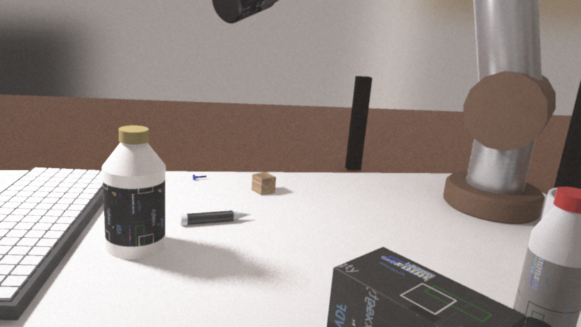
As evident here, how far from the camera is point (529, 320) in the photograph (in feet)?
1.266

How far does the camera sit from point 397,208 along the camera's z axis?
2.399ft

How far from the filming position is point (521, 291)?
0.443 meters

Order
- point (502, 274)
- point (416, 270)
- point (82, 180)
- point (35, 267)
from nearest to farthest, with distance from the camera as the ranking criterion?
point (416, 270)
point (35, 267)
point (502, 274)
point (82, 180)

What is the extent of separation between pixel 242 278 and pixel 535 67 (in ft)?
1.619

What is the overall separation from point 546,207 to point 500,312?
278 mm

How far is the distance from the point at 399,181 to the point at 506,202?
19.8cm

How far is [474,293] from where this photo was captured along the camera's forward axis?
0.369 metres

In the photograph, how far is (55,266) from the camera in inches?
19.54

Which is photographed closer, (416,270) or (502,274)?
(416,270)

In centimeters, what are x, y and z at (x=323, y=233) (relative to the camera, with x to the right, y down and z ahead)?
(4.2, 9.0, 62.8)

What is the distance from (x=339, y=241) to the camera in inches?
24.08

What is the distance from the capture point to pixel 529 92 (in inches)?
25.76

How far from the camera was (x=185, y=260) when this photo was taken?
53.7 centimetres

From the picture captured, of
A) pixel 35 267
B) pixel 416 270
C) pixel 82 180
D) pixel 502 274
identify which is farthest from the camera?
pixel 82 180

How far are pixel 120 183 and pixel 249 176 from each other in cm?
33.3

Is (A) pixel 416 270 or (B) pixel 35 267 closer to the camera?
(A) pixel 416 270

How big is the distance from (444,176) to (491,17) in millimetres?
315

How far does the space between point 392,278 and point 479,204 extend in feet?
1.250

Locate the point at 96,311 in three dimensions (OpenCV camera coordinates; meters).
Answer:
(-0.173, 0.131, 0.439)

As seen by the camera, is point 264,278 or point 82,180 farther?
point 82,180

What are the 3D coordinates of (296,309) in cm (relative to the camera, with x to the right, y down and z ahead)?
(0.6, 13.7, 46.5)

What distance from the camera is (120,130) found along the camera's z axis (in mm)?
512
